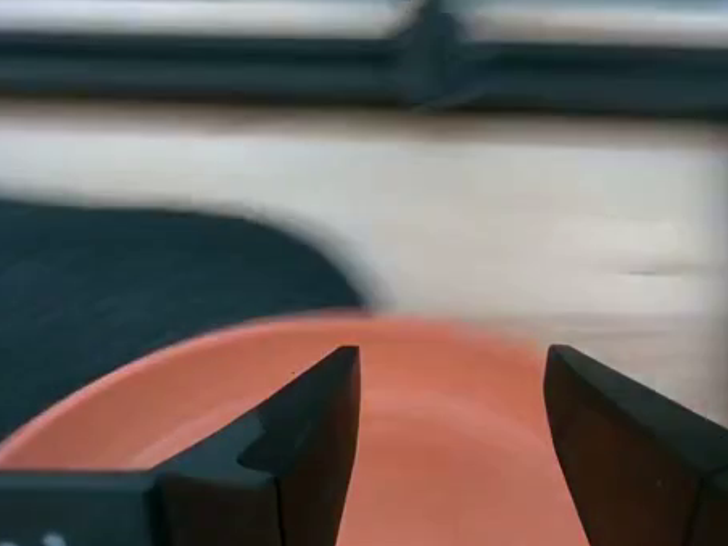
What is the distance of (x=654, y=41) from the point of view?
0.605ft

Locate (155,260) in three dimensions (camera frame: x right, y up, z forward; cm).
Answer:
(-7.5, 0.5, 19.4)

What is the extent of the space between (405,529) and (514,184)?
0.418ft

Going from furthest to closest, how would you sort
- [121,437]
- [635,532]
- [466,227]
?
1. [466,227]
2. [121,437]
3. [635,532]

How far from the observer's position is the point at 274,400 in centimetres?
7.8

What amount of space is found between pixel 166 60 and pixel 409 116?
9.8 centimetres

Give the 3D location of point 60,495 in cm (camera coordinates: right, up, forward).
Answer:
(-2.0, -1.5, 3.6)

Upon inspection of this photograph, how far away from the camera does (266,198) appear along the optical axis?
200 mm

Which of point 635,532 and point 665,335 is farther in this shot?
point 665,335

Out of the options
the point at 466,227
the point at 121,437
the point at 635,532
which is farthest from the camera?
the point at 466,227

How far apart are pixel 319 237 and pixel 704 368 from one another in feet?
0.484

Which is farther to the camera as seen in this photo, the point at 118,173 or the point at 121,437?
the point at 118,173

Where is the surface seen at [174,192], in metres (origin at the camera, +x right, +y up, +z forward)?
(-0.071, 0.030, 0.204)

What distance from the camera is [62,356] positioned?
19.2 centimetres

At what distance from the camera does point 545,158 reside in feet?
0.637

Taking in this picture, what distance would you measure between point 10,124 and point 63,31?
4.3 cm

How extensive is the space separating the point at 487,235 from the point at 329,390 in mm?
126

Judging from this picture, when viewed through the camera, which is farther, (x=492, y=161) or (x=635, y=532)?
(x=492, y=161)

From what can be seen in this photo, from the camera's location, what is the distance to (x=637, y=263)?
18.7cm

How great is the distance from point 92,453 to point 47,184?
111 mm

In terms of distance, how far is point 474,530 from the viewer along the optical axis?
0.548 ft

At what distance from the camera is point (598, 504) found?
3.12 inches

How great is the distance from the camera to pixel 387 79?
196 millimetres
